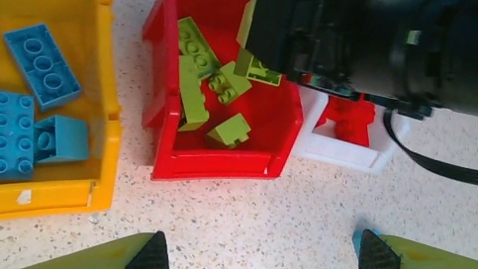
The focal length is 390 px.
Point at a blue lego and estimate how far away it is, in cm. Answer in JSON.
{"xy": [51, 80], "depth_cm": 30.1}
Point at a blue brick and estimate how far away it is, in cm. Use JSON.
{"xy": [59, 134], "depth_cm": 28.1}
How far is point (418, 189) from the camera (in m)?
0.50
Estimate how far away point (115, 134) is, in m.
0.25
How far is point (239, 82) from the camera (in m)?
0.37
